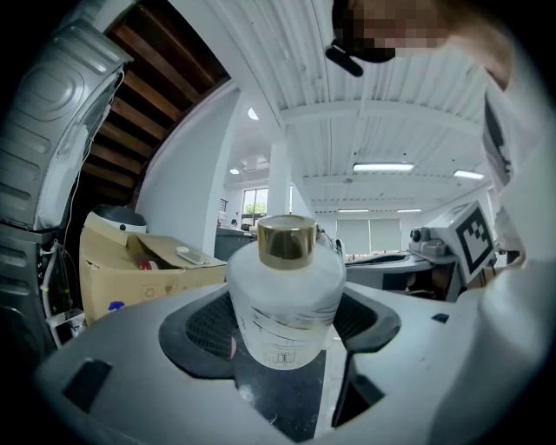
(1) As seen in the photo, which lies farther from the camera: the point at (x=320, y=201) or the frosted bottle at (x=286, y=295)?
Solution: point at (x=320, y=201)
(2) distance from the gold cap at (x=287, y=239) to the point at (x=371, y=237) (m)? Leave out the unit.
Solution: 6.11
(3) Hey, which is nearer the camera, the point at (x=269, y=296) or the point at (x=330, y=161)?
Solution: point at (x=269, y=296)
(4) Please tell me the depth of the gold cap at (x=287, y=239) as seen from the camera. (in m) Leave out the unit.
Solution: 0.07
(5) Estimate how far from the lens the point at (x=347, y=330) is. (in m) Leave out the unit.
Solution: 0.08
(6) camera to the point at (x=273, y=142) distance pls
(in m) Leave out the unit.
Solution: 1.73
